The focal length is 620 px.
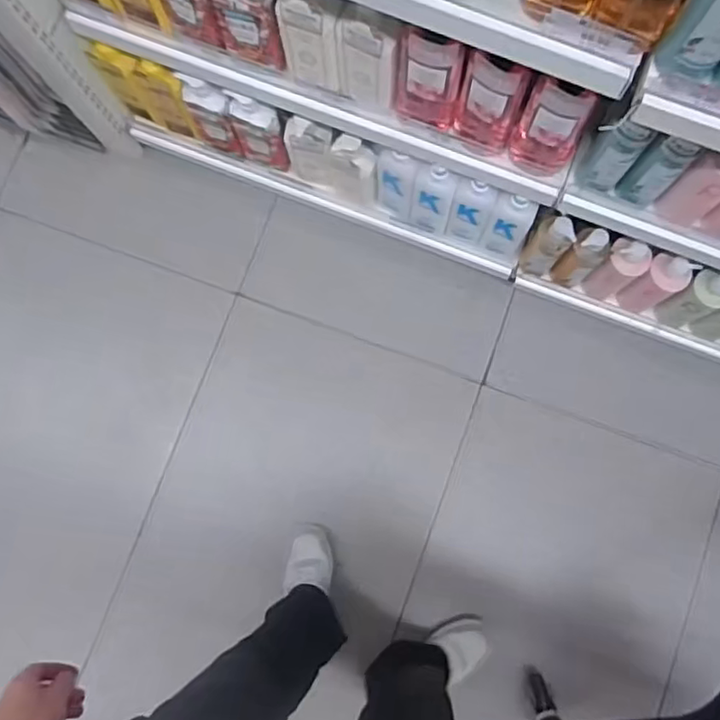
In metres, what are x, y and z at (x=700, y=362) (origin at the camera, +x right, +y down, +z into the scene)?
(0.826, 0.008, 1.427)

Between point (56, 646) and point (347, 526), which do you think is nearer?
point (347, 526)

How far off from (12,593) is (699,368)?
6.235 ft

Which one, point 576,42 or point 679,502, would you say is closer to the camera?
point 576,42

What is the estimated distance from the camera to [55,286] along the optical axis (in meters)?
1.701

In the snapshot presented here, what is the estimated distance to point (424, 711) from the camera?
76.7 centimetres

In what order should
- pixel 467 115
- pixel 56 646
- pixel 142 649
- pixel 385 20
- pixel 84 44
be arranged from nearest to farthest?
pixel 385 20
pixel 467 115
pixel 84 44
pixel 142 649
pixel 56 646

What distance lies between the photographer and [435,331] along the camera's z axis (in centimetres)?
147.1

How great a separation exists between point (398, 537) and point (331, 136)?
2.817ft

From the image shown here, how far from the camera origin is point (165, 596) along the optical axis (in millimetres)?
1399

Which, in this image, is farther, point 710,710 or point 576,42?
point 710,710

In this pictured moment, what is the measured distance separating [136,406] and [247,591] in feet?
2.331

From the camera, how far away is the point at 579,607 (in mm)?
1514

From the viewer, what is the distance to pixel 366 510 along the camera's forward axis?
4.546ft

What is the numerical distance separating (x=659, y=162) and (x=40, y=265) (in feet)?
4.857

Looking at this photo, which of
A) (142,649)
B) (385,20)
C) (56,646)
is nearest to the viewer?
(385,20)

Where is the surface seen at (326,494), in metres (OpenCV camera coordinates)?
(-0.072, 0.304, 1.389)

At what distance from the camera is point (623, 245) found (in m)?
1.121

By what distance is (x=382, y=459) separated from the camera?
1.388 m

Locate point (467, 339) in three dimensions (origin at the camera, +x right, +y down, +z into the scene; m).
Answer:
(0.259, -0.047, 1.457)

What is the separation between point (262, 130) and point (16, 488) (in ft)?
3.938

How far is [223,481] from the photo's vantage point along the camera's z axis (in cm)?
143.0

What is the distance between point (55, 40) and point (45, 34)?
2.5 cm
